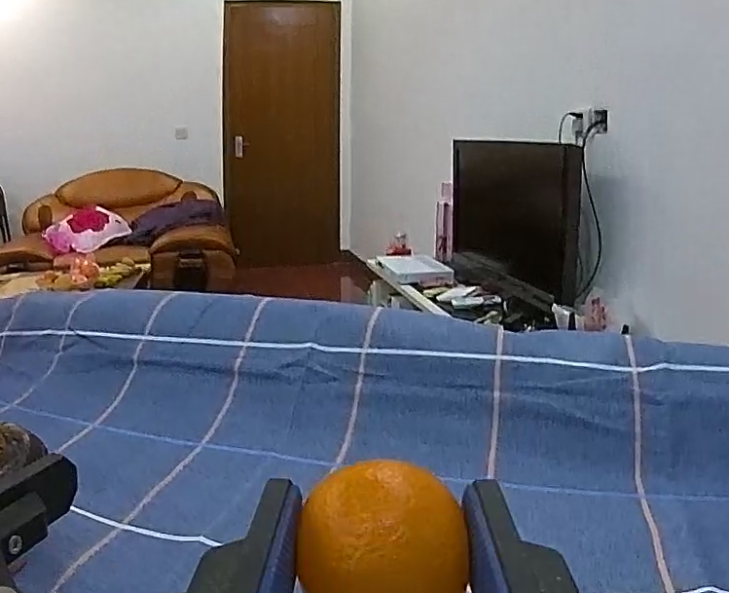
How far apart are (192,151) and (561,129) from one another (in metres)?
3.138

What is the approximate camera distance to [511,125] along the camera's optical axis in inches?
81.04

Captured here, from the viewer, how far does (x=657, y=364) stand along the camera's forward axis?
34.8 centimetres

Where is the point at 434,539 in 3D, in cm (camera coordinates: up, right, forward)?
(-4.3, 1.2, 10.0)

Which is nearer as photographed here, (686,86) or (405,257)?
(686,86)

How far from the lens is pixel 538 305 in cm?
161.4

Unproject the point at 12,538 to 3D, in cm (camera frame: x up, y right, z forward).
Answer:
(-5.6, -8.5, 11.6)

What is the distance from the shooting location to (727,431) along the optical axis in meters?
0.311

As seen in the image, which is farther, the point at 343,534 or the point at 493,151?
the point at 493,151

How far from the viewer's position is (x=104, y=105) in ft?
12.729

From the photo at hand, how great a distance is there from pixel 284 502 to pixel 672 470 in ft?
0.953

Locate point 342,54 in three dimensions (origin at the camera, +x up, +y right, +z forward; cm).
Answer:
(183.9, -17.4, 427.4)

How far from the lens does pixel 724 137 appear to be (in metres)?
1.097

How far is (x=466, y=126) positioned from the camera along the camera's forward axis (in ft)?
7.952

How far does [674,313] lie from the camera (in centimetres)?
131.5

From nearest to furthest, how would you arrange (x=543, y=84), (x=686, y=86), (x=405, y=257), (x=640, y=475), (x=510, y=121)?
(x=640, y=475)
(x=686, y=86)
(x=543, y=84)
(x=510, y=121)
(x=405, y=257)

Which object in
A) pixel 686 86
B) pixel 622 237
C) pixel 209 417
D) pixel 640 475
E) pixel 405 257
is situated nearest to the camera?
pixel 640 475

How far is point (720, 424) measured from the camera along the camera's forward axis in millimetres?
314

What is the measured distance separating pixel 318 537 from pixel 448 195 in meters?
2.390

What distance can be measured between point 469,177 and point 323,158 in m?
2.538

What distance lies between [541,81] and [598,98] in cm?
32.8

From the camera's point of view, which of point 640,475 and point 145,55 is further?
point 145,55

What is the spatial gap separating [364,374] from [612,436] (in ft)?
0.534
